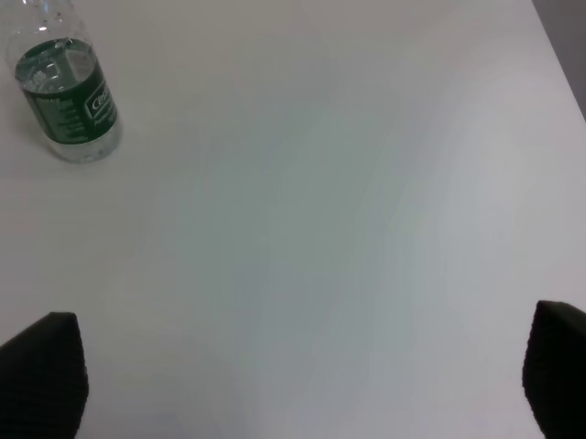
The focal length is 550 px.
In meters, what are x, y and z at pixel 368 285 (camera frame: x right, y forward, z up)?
(0.054, 0.381, -0.043)

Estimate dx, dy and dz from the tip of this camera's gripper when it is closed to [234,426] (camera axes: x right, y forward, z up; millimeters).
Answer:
(-37, 205, -89)

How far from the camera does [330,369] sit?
1.135ft

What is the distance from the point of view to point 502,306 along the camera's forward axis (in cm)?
37.3

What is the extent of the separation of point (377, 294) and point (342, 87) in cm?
21.2

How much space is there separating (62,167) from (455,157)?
31.5cm

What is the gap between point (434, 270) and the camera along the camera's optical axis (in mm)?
389

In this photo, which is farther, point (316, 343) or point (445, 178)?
point (445, 178)

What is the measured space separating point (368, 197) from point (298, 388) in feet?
0.525

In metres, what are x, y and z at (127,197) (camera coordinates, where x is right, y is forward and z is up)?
(-0.125, 0.424, 0.020)

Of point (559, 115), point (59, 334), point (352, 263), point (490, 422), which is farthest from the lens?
point (559, 115)

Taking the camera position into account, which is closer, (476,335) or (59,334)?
(59,334)

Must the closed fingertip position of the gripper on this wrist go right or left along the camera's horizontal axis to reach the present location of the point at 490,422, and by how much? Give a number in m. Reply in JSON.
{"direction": "right", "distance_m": 0.113}

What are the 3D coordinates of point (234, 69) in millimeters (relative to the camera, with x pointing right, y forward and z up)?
(-52, 513, 143)

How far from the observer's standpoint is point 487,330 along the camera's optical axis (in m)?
0.363

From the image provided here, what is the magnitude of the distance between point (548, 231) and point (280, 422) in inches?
9.44

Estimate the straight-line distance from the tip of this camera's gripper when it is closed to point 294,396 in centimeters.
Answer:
22.8

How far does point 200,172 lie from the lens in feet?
1.441

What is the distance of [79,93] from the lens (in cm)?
39.4

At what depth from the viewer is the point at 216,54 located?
20.66 inches

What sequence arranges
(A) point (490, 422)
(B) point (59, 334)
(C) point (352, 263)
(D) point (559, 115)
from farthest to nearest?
(D) point (559, 115) > (C) point (352, 263) > (A) point (490, 422) > (B) point (59, 334)

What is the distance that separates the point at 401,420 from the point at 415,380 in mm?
26

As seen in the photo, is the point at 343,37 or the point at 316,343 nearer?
the point at 316,343

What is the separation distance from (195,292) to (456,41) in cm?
35.7

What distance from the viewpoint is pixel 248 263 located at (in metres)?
0.390

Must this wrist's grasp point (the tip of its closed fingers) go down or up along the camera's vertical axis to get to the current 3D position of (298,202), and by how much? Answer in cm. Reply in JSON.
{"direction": "up", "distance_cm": 4.6}

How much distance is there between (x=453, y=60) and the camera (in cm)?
52.3
